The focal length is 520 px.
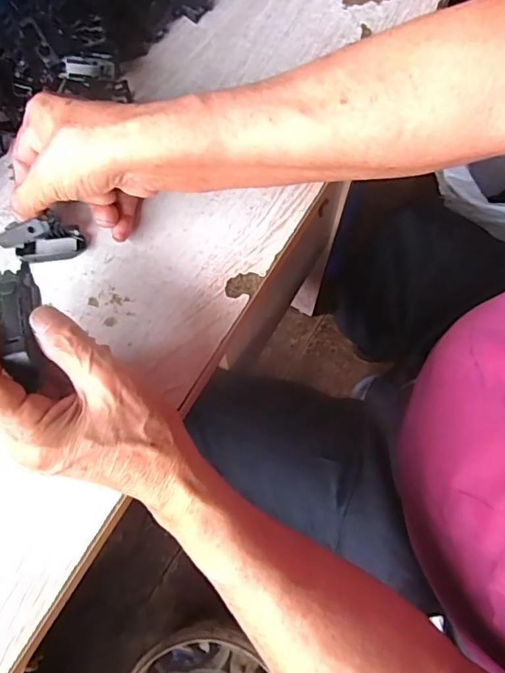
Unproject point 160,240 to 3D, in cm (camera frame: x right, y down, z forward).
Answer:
(-6.9, -7.2, 38.4)

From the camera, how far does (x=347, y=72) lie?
27.6 centimetres

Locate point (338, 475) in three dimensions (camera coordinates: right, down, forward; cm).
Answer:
(8.1, 13.2, 49.7)

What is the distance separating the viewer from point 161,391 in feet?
1.135

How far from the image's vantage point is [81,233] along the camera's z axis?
15.06 inches

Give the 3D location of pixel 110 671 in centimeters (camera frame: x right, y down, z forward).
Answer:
(-26.3, 61.9, 95.5)

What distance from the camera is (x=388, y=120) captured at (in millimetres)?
276

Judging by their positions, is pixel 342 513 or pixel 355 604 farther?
pixel 342 513

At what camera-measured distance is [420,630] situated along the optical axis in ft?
1.063

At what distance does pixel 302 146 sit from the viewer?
0.942 feet

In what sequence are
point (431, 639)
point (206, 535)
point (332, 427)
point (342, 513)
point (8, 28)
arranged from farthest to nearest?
point (332, 427), point (342, 513), point (8, 28), point (431, 639), point (206, 535)

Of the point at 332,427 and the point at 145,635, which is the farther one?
the point at 145,635

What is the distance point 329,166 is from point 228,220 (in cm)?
10.7

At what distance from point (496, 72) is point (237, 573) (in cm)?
29.1

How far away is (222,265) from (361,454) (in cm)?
23.5

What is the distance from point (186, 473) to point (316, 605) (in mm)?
107

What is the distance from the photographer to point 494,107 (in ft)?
0.865

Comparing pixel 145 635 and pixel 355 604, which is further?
pixel 145 635

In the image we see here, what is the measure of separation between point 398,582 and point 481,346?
20.5 cm

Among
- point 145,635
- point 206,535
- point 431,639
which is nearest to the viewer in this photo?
point 206,535

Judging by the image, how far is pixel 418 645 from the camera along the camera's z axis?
0.312m

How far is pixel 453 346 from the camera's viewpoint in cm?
39.5

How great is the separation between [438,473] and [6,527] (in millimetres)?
291
